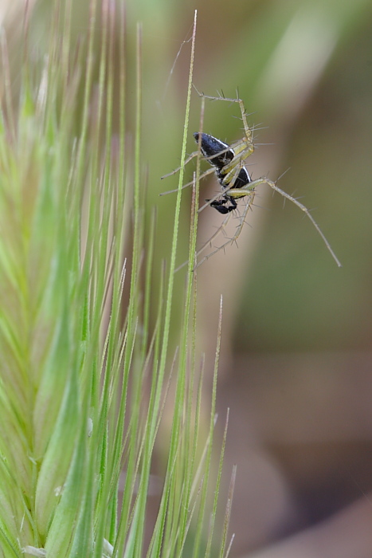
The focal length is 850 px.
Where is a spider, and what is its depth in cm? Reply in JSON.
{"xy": [235, 178], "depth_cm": 6.4}
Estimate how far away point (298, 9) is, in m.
0.074
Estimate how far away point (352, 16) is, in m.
0.075
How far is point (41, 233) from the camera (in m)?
0.036
